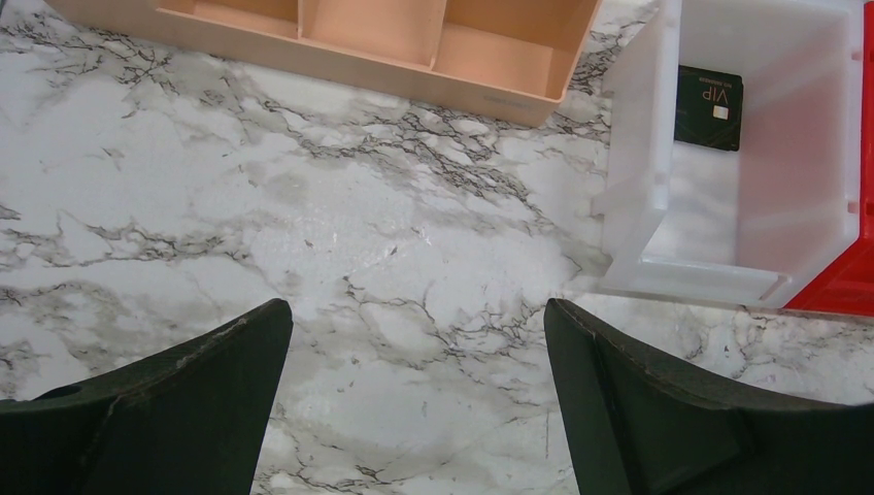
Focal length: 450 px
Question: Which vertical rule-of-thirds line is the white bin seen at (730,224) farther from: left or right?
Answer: Left

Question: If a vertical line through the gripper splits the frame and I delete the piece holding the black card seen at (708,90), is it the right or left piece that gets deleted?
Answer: Right

